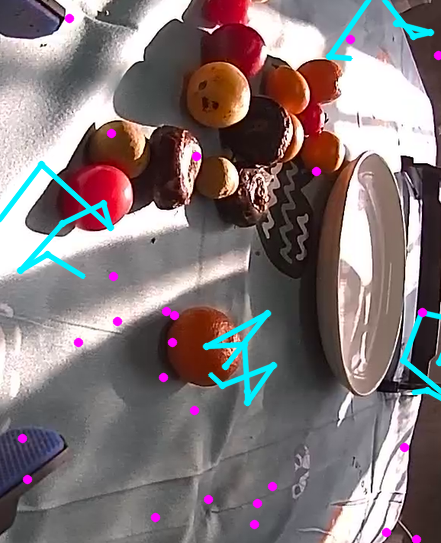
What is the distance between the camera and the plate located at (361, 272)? 522 millimeters
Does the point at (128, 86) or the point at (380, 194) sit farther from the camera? The point at (380, 194)
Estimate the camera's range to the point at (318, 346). 435 millimeters
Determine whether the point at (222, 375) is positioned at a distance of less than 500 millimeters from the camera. Yep
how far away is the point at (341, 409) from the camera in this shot 489 millimeters
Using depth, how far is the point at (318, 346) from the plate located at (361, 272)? 130 millimeters
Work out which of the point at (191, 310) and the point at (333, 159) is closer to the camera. The point at (191, 310)
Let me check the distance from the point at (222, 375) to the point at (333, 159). 226 millimeters
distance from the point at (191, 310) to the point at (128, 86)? 128 millimeters
